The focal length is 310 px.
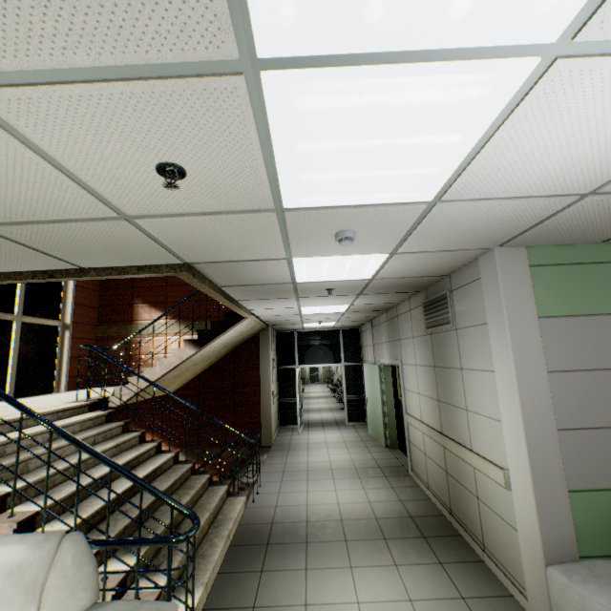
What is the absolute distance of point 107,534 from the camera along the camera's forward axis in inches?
106

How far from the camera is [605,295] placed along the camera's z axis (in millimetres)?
2883

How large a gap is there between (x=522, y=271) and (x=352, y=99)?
8.56 feet

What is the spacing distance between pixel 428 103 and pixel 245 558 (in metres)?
4.68

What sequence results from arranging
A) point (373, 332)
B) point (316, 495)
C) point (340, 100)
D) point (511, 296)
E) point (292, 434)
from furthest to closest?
1. point (292, 434)
2. point (373, 332)
3. point (316, 495)
4. point (511, 296)
5. point (340, 100)

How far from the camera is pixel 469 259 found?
10.8 feet

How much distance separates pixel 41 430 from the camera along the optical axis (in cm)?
389

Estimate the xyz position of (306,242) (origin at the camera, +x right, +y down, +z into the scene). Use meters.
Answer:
(0.01, -0.53, 2.56)

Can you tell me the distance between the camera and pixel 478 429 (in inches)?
135

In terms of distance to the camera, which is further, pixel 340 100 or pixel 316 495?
pixel 316 495

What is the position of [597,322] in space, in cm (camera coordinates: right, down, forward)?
(271, 16, 284)

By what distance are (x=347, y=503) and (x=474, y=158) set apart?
5132mm

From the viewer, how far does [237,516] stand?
429 centimetres

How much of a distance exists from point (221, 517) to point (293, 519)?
1039 mm

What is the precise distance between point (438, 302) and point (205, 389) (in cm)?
685

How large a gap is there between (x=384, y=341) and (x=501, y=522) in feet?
15.2

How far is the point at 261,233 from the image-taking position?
2.34m

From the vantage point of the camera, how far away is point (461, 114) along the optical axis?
125 cm

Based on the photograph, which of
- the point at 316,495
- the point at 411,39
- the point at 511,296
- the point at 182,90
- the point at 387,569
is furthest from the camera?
the point at 316,495

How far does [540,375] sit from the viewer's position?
108 inches

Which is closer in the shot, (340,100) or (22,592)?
(340,100)

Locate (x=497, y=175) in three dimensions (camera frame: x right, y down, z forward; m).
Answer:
(1.07, -0.73, 1.71)

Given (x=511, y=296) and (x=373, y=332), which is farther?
(x=373, y=332)
